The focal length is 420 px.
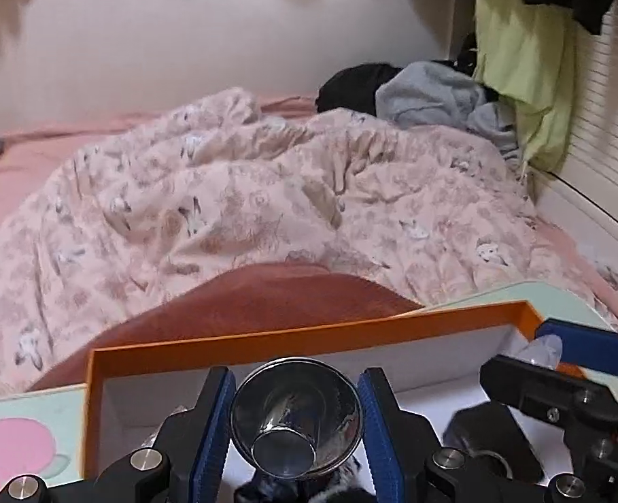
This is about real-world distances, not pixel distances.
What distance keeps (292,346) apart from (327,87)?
116.9 centimetres

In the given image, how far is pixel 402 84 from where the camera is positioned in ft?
3.635

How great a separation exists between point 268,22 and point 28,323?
109.2 centimetres

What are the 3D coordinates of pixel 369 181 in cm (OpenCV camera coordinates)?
(12.9, -14.9, 87.9)

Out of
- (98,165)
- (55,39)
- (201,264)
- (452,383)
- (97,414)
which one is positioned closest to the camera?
(97,414)

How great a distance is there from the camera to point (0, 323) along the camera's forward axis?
1.520 feet

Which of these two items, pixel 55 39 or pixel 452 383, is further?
pixel 55 39

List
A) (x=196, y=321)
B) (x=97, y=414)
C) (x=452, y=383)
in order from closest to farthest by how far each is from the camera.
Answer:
1. (x=97, y=414)
2. (x=452, y=383)
3. (x=196, y=321)

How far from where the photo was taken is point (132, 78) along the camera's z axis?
1.156m

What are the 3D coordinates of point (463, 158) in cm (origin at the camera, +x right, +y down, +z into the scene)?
(36.4, -22.2, 92.6)

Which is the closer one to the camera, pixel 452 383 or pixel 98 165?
pixel 452 383

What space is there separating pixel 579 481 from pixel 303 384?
74 millimetres

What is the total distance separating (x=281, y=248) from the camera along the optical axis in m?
0.526

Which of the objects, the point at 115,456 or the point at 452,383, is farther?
the point at 452,383

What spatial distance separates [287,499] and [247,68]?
1292 mm

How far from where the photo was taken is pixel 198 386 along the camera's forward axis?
7.42 inches

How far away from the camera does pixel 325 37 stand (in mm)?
1222

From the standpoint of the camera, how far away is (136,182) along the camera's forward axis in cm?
71.7

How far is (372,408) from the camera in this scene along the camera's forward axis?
101mm

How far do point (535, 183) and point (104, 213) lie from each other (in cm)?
102.1

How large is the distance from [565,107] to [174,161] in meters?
0.915

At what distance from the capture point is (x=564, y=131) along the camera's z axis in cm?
84.8

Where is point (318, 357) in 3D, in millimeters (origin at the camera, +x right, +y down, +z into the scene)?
(5, 52, 201)
